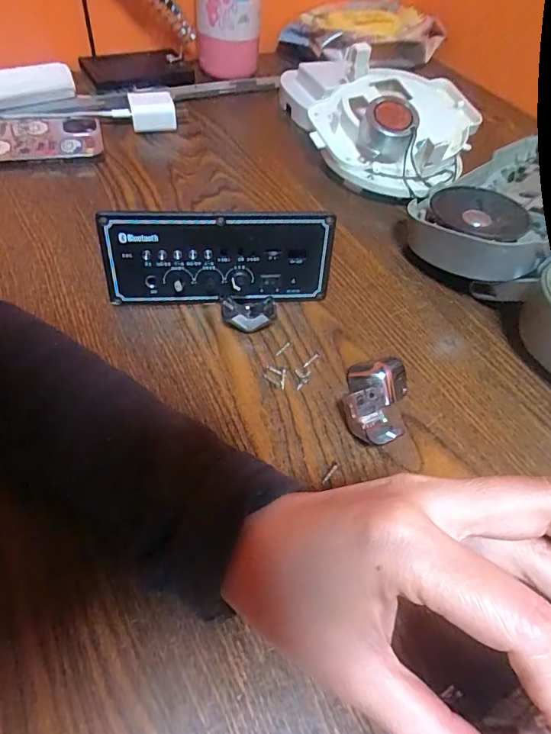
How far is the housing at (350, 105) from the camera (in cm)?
44.1
